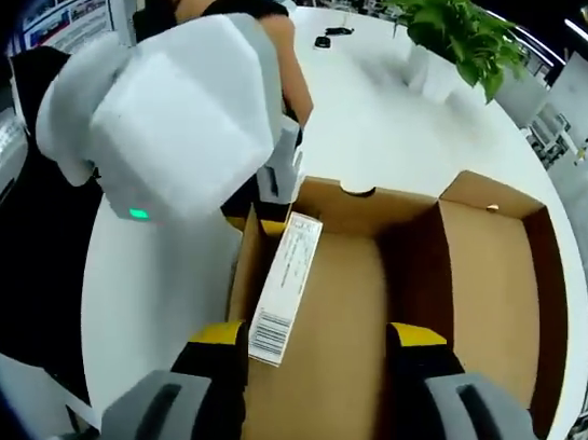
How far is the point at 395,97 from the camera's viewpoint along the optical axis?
41.2 cm

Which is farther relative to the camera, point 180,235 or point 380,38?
point 380,38

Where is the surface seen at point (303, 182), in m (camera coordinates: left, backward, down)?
(-0.008, -0.176, -0.029)

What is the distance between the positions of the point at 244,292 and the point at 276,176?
0.276ft

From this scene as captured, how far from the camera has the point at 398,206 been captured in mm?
187

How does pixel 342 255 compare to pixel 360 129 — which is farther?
pixel 360 129

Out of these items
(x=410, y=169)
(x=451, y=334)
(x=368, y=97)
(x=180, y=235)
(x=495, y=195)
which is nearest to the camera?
(x=451, y=334)

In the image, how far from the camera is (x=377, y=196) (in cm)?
18.0

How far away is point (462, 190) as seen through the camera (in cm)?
16.3

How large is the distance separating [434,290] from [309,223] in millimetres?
124

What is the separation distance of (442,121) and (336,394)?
53.9cm

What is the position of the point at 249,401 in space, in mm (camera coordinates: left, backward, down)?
(47, -166, 177)

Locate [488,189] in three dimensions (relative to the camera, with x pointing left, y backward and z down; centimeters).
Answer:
(-18.1, -15.4, -3.0)

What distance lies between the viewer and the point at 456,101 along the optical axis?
1.524 feet

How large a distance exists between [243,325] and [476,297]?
0.176 m

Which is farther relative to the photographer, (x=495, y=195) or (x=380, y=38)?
(x=380, y=38)

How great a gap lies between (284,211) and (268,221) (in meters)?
0.019

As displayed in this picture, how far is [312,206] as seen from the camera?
0.663ft

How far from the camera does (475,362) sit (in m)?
0.107

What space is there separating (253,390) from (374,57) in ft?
2.628

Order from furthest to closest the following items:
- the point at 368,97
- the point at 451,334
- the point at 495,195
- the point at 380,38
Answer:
the point at 380,38 > the point at 368,97 > the point at 495,195 > the point at 451,334

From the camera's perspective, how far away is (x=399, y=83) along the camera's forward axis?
454 mm

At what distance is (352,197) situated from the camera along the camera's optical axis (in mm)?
186
